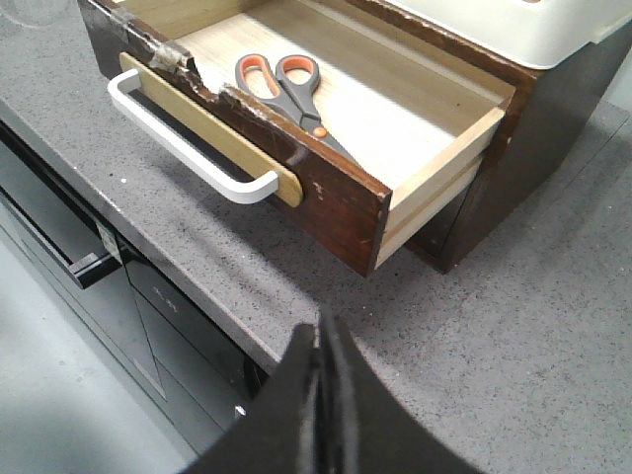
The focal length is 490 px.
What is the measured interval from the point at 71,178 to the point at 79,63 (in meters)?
0.192

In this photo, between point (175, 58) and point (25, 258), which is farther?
point (25, 258)

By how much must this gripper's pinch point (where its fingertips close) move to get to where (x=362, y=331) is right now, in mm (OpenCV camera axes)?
(40, 58, 297)

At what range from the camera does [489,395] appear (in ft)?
1.260

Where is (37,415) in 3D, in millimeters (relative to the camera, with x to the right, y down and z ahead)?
(-681, 468, 1211)

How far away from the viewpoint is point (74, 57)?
65.6 cm

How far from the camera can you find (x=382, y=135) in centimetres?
40.0

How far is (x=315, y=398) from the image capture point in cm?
8.3

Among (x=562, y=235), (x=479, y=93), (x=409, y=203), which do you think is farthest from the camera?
(x=562, y=235)

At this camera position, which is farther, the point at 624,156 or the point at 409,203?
the point at 624,156

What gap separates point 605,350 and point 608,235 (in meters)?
0.148

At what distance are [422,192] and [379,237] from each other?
0.131 feet

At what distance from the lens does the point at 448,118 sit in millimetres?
420

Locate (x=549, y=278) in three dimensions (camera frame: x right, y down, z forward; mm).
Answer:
(226, 51, 468)

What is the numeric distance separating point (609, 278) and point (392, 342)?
0.236 meters

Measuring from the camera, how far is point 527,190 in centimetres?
51.2

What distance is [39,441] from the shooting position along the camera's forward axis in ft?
3.835

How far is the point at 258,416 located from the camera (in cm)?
7.5

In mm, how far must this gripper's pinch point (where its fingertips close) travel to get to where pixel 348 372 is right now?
30

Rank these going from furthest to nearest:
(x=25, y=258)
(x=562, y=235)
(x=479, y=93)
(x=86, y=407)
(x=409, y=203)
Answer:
(x=25, y=258)
(x=86, y=407)
(x=562, y=235)
(x=479, y=93)
(x=409, y=203)

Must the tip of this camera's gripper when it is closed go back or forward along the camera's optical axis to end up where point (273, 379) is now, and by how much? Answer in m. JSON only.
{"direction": "back", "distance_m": 0.030}

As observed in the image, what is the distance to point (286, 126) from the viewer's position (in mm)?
291

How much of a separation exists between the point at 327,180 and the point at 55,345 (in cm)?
131.3

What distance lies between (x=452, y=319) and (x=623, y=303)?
17.0 centimetres

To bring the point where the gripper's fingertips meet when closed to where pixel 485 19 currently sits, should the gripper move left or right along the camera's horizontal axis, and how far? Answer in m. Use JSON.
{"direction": "right", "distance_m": 0.110}

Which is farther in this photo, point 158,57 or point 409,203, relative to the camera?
point 158,57

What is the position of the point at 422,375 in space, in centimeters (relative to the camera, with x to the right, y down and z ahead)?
(8.7, 12.0, 39.0)
